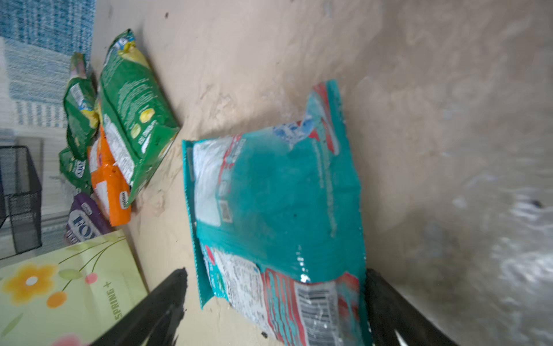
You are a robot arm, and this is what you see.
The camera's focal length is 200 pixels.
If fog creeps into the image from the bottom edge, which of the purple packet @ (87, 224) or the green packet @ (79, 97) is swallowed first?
the purple packet
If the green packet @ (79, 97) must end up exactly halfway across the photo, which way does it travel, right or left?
right
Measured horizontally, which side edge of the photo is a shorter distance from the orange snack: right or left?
left
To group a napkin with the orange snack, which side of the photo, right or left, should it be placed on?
left
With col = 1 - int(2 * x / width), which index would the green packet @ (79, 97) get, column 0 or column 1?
column 1
